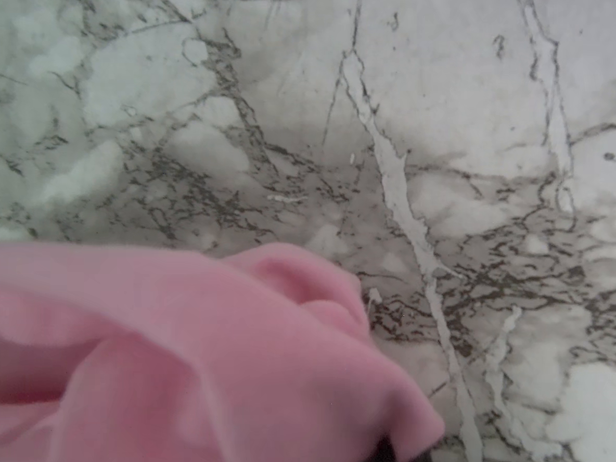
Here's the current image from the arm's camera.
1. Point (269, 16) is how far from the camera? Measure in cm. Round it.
It's roughly 13 cm from the lens.
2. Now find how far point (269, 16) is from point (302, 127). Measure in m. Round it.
~0.04 m
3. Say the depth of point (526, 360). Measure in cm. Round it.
Depth: 8 cm.
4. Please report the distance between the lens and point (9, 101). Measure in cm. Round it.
Around 18 cm.
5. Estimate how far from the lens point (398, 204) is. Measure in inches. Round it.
Maybe 4 in.
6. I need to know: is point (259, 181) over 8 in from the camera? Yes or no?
no
